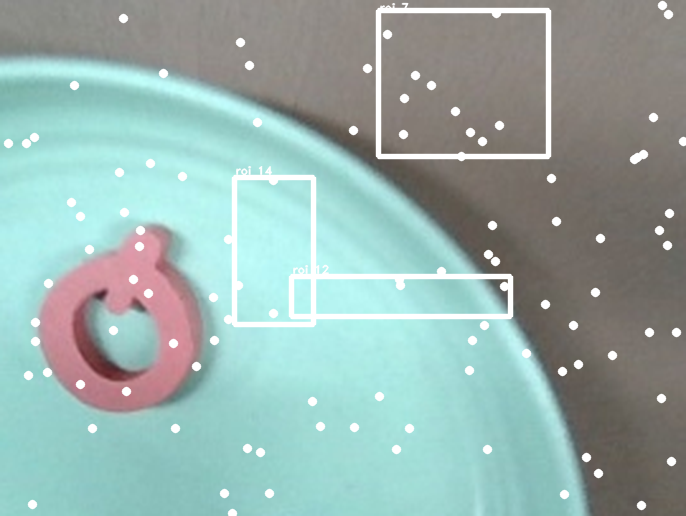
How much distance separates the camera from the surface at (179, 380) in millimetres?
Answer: 199 mm
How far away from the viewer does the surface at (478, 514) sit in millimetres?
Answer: 198 mm
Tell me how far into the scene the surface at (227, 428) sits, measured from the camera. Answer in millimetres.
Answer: 206 mm
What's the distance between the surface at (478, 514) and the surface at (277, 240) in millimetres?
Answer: 69 mm
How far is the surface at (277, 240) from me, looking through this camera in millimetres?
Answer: 194 mm
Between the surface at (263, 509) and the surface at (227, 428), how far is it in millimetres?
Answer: 20 mm
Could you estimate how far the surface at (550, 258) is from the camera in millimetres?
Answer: 197 mm
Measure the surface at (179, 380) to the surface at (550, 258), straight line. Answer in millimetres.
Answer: 78 mm
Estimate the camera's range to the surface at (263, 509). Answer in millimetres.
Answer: 208 mm
